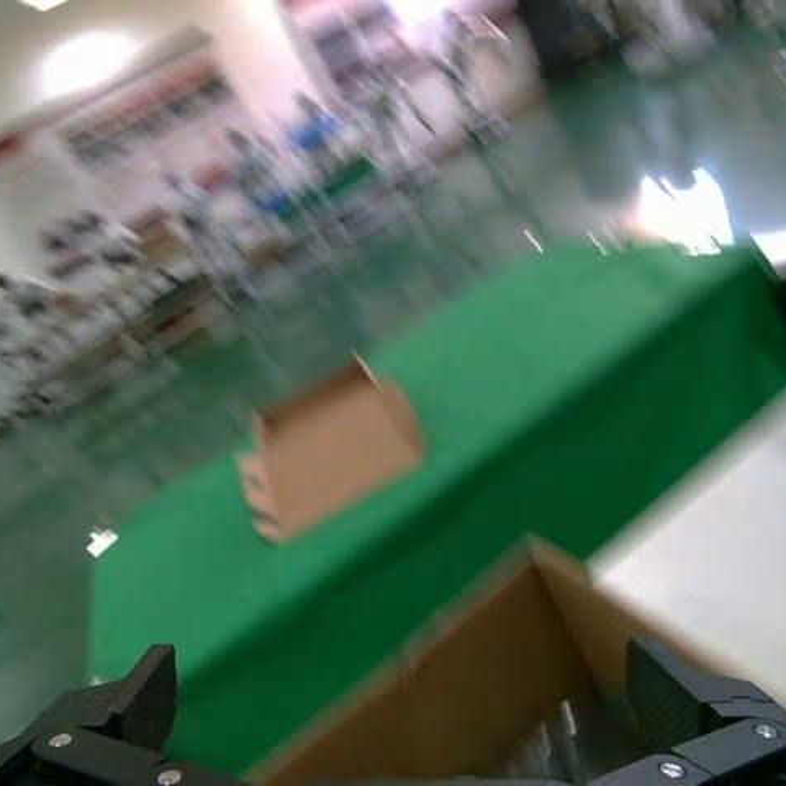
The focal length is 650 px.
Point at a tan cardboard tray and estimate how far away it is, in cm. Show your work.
Location: (331, 447)
Opposite edges: (244, 491), (406, 399)
Apparent size = sqrt((406 - 244)^2 + (491 - 399)^2) = 186 px
True size ≈ 29.8 cm
Depth = focal length * true size / apparent size = 650 * 29.8 / 186 = 104.1 cm
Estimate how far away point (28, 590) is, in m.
3.29
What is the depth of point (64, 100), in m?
6.53
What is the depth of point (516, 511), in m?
0.91
